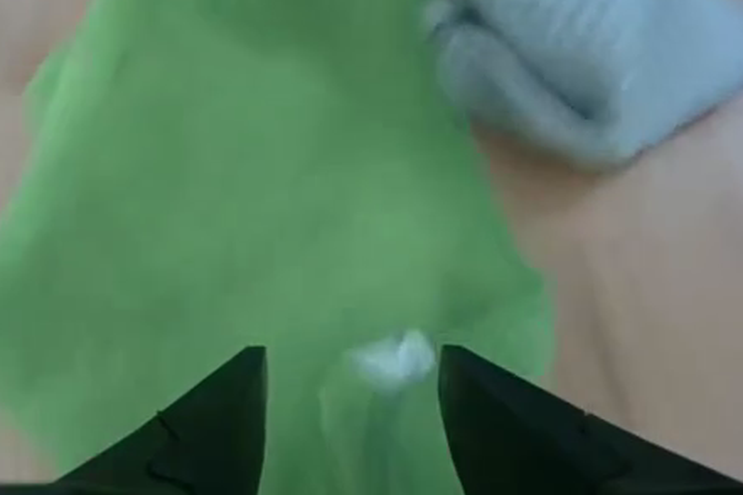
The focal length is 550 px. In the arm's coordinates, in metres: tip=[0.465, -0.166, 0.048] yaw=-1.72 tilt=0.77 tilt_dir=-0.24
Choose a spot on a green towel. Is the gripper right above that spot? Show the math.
Green towel: at (253, 192)
Spot straight below the gripper: (331, 410)
Error right in the picture ≈ -0.023 m
Error up in the picture ≈ 0.065 m
Picture right, in the arm's axes = (cos(yaw), sin(yaw)) = (cos(-1.72), sin(-1.72)) = (-0.149, -0.989)
Picture up, in the arm's axes = (-sin(yaw), cos(yaw)) = (0.989, -0.149)
Move = error right × picture right + error up × picture up = -0.023 × (-0.149, -0.989) + 0.065 × (0.989, -0.149) = (0.068, 0.013) m
New position = tip + move = (0.465, -0.166) + (0.068, 0.013) = (0.533, -0.153) m
Length of the move = √(0.068² + 0.013²) = 0.069 m
Lined up (within 0.02 m)? 0.069 ≥ 0.02, so no
